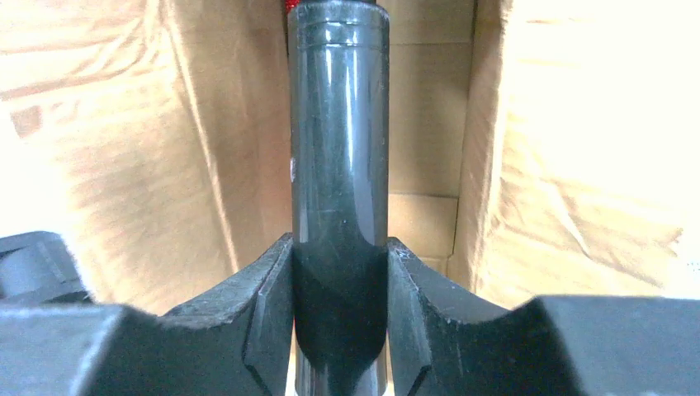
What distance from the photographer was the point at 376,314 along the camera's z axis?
0.222 ft

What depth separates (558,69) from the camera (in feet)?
0.38

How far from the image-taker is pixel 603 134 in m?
0.11

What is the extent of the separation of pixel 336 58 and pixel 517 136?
0.240 ft

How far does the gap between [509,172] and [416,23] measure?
16.7cm

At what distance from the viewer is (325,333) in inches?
4.48

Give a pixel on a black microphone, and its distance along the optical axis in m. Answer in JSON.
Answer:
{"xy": [338, 149], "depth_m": 0.107}

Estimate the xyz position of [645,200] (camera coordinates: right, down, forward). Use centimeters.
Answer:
(9.4, 0.1, 11.1)

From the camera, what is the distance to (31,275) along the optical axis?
0.25 meters

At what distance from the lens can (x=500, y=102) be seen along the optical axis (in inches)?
5.11

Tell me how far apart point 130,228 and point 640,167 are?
18.6cm

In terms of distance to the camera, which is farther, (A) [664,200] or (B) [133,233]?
(B) [133,233]

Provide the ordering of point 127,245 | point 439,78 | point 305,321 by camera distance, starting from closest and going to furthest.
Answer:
point 305,321 < point 127,245 < point 439,78

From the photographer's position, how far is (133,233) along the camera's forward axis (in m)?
0.15

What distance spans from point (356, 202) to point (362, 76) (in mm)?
38

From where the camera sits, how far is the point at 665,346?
0.03 metres

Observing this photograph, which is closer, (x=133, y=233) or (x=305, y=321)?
(x=305, y=321)

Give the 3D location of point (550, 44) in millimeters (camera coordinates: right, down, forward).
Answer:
(65, -49, 113)
